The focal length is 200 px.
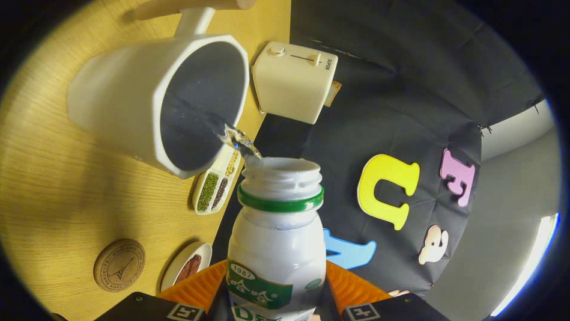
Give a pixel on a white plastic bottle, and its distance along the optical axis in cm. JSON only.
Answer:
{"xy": [275, 247], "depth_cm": 7.8}

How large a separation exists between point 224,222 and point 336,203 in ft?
1.405

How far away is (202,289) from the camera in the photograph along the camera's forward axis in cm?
8.0

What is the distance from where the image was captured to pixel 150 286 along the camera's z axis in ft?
0.575

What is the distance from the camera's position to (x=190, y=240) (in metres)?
0.309

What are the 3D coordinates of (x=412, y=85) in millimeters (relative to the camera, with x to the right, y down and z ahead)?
(763, -548, 915)

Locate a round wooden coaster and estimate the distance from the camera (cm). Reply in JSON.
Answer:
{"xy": [119, 265], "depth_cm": 11.5}

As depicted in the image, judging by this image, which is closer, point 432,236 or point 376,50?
point 432,236

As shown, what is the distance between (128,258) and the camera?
0.436 ft

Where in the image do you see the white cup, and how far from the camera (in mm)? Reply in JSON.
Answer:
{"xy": [158, 103], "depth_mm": 44}

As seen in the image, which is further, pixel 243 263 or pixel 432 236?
pixel 432 236

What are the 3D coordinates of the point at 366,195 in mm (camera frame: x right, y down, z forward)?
(329, 152, 737)

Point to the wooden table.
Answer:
[55,199]

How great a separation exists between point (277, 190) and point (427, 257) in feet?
3.653

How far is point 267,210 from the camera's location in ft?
0.261

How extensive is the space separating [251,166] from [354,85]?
3.124 ft

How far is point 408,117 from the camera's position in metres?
0.858

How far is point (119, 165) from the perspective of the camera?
0.421 feet

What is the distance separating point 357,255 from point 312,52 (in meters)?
0.799

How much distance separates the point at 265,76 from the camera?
0.344 metres

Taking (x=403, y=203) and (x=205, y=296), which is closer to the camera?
(x=205, y=296)

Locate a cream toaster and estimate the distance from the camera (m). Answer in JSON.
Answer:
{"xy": [293, 82], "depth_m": 0.344}
